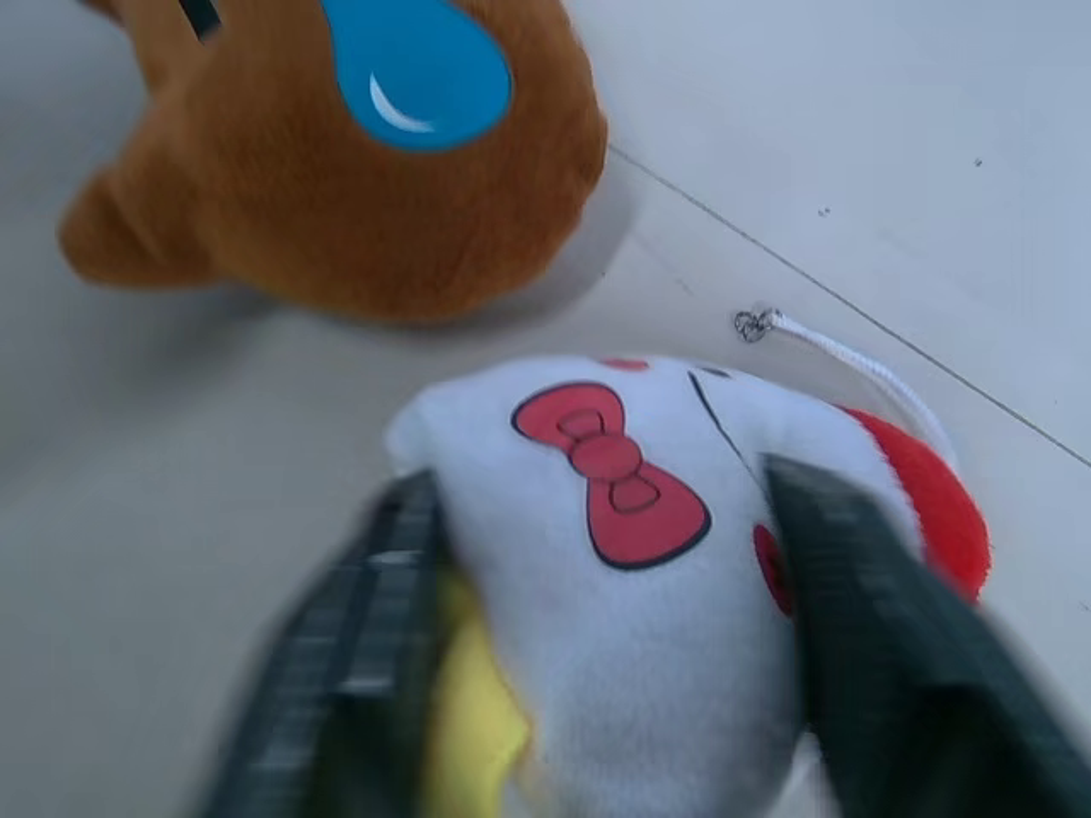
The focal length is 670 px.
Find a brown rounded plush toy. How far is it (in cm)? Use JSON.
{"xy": [387, 161], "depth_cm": 10.9}
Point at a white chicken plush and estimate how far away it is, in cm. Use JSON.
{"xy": [619, 680], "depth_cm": 7.3}
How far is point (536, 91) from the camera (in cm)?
11.7
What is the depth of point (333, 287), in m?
0.115
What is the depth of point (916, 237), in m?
0.164
